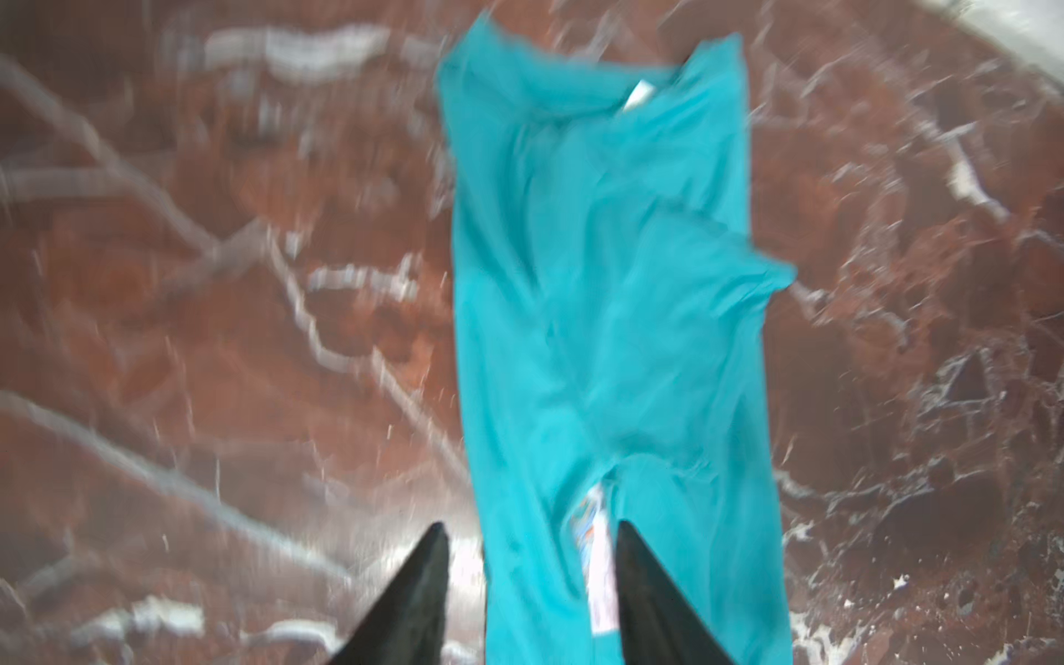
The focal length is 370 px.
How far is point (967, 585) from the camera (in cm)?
30.2
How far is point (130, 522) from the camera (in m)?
0.185
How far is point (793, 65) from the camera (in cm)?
25.1
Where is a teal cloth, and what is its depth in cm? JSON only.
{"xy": [615, 285], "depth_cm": 22.4}
